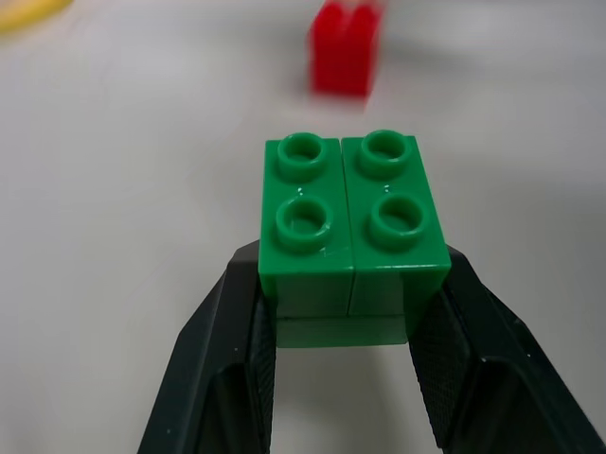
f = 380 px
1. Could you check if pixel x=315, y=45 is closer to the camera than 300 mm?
yes
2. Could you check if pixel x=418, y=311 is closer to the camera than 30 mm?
no
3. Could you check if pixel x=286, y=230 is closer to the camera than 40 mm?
no
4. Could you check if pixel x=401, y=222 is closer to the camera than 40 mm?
no
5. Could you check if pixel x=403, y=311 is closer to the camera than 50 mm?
no
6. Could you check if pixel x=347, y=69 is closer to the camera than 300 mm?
yes
